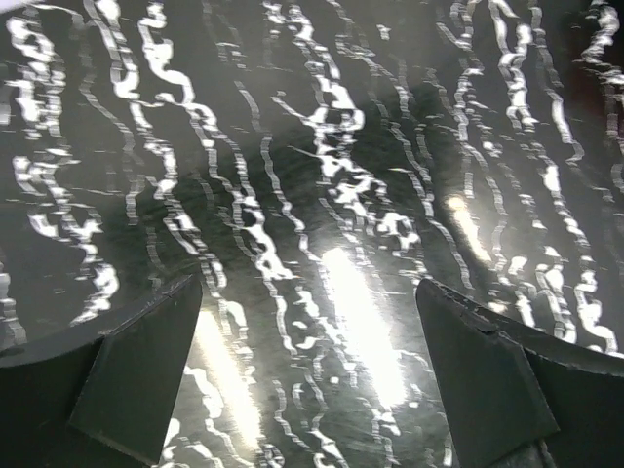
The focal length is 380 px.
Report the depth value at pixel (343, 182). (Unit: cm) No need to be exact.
Close to 39 cm.
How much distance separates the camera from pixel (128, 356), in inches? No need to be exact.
4 in from the camera.
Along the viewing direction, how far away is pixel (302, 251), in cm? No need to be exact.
Approximately 38 cm.
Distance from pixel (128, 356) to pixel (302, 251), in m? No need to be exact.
Close to 0.29 m.
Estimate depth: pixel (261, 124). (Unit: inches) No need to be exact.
I'd estimate 15 in.
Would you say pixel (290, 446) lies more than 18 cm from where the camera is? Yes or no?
Yes.
